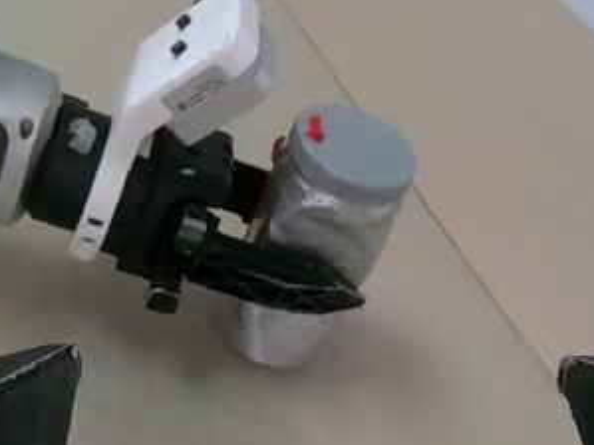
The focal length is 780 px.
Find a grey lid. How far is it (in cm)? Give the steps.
Pixel: (346, 149)
Opposite edges: (291, 134), (414, 174)
Size in the image = √((414 − 291)² + (174 − 134)²) = 129 px
True size ≈ 5.1 cm
Depth = focal length × true size / size in the image = 780 × 5.1 / 129 = 30.8 cm
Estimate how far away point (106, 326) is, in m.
0.340
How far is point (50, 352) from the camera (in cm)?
9.4
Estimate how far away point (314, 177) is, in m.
0.290
